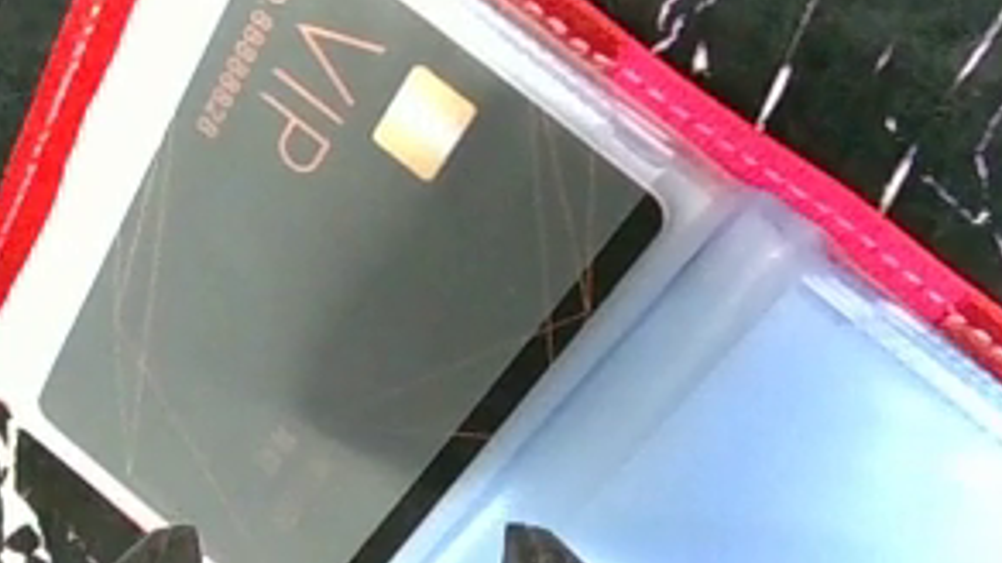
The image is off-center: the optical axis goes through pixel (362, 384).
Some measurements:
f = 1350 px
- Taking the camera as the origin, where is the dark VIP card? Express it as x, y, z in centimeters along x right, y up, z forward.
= [0.0, 1.6, 15.8]
